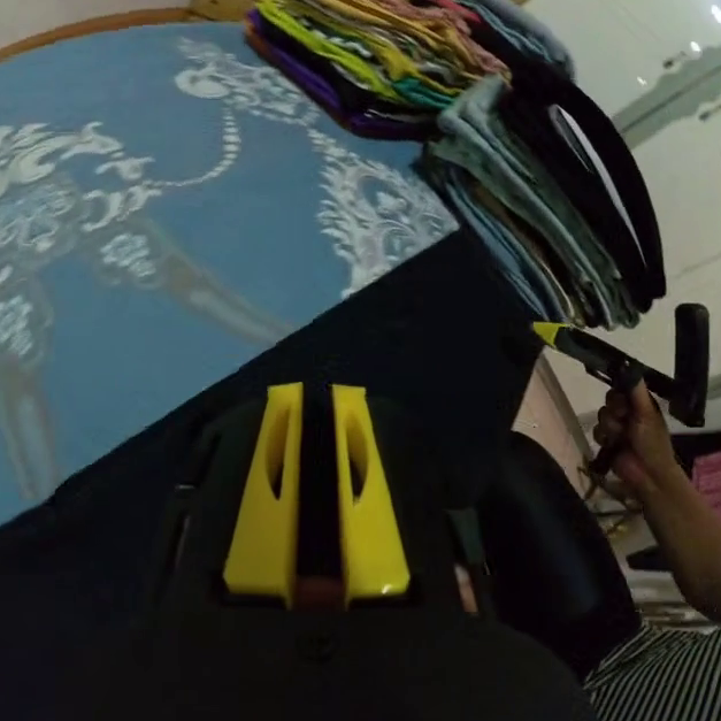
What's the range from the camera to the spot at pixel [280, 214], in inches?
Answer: 11.3 inches
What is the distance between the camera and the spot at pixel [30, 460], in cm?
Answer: 12.2 centimetres
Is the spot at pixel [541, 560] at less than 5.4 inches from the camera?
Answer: no
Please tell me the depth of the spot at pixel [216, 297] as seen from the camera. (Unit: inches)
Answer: 8.9 inches
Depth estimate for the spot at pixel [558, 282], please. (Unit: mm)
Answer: 433 millimetres
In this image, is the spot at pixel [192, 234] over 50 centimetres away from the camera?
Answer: no
